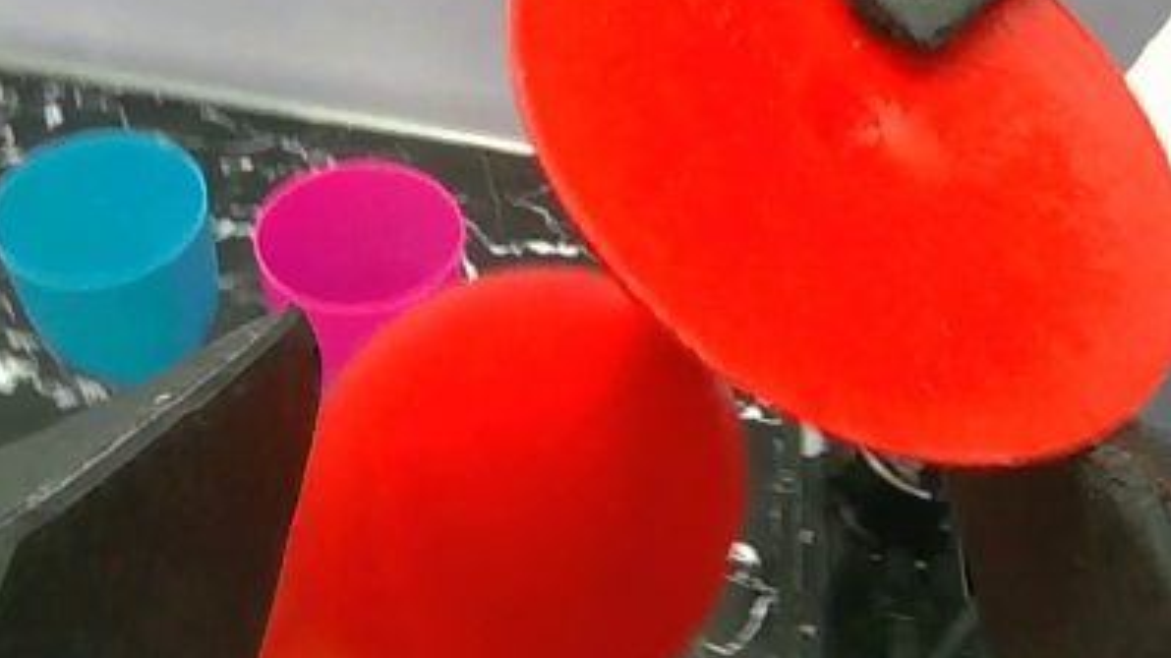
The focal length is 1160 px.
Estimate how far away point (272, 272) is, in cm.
45.7
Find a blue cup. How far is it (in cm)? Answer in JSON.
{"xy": [110, 249], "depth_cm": 50.5}
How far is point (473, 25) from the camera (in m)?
0.750
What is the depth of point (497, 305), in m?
0.168
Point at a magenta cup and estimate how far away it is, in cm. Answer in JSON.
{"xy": [361, 249], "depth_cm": 49.9}
